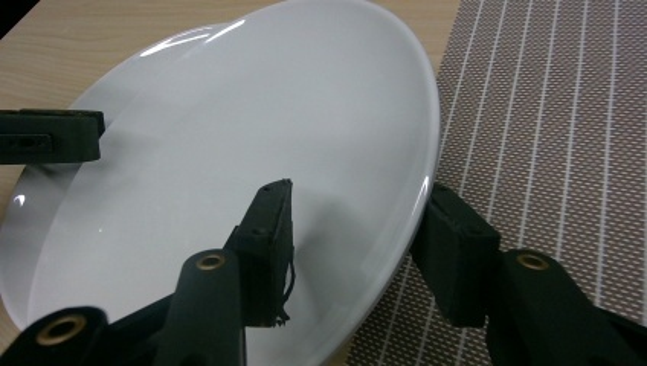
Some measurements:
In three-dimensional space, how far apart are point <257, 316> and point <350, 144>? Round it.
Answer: About 0.06 m
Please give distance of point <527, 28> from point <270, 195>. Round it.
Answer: About 0.18 m
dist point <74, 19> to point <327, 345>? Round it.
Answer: About 0.45 m
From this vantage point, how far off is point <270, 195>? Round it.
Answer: About 0.08 m
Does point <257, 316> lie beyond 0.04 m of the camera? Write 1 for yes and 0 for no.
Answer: 1
